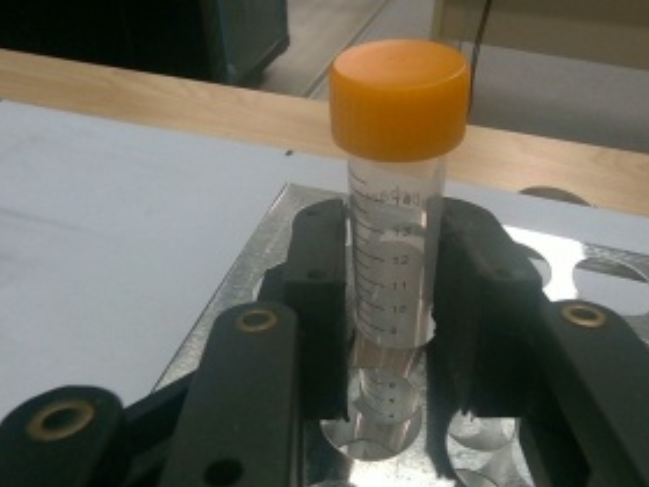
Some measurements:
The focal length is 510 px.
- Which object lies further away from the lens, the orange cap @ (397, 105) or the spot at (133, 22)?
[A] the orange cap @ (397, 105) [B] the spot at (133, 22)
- B
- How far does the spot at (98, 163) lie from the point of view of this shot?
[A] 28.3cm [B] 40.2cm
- A
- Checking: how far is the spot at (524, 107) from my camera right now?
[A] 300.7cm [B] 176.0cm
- B
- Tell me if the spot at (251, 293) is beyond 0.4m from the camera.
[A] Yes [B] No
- B
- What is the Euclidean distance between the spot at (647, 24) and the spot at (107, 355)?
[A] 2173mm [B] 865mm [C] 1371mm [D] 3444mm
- C
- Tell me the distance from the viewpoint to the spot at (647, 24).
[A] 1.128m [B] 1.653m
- A
